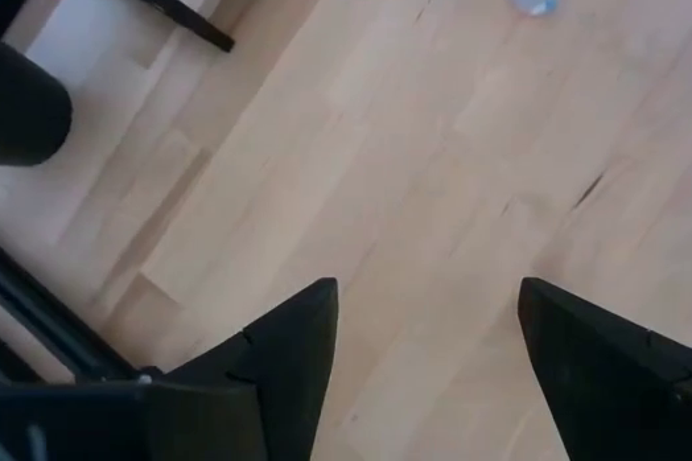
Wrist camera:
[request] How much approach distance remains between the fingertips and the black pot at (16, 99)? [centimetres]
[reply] 21.8 centimetres
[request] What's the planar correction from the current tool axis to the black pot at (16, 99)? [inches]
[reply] left by 10.9 inches, up by 1.5 inches
